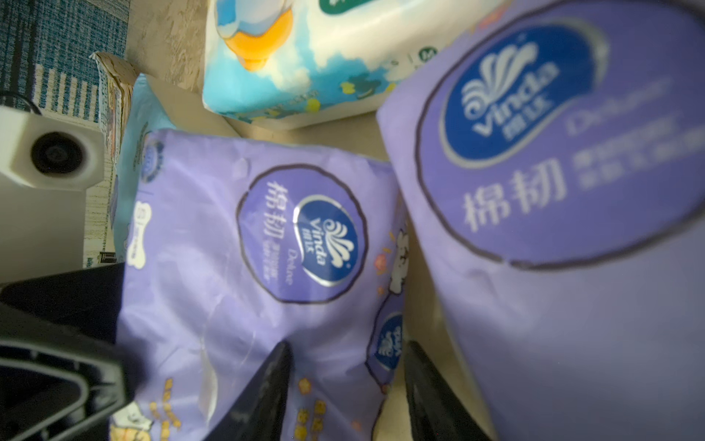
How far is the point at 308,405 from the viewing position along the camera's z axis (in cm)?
8.5

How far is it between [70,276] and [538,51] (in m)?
0.207

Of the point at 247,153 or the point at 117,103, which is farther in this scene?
the point at 117,103

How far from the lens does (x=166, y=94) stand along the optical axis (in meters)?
0.190

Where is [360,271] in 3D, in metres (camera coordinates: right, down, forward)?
(0.004, 0.017, 0.084)

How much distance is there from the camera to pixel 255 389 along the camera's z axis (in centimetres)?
7.1

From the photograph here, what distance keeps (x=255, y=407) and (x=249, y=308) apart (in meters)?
0.030

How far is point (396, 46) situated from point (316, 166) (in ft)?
0.142

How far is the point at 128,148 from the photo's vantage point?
0.627 feet

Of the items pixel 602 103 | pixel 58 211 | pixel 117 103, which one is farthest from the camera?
pixel 117 103

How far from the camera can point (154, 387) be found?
3.70 inches

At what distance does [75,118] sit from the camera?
477 mm

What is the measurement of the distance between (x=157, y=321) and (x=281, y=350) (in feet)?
0.167

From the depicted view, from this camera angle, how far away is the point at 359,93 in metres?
0.109

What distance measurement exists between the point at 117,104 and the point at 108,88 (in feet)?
0.295

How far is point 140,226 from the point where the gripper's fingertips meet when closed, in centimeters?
9.5

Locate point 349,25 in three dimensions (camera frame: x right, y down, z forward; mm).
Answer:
(0, -57, 78)

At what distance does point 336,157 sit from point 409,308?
0.076 meters

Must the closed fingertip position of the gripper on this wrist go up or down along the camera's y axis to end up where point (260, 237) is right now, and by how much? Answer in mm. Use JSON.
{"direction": "up", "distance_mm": 44}

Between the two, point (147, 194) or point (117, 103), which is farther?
point (117, 103)

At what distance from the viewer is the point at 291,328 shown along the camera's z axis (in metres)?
0.085

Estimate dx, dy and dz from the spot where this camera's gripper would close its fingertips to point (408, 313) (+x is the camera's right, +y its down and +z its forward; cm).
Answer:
(2.8, -0.9, 2.3)

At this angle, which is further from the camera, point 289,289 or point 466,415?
point 289,289

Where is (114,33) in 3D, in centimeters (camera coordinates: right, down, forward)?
(-48.4, -35.6, 51.1)

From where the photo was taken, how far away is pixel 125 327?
9.7 centimetres

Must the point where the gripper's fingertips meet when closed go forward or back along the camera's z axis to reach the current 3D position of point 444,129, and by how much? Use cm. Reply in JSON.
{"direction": "back", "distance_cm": 3.8}

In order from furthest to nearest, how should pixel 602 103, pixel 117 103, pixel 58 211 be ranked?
pixel 117 103
pixel 58 211
pixel 602 103
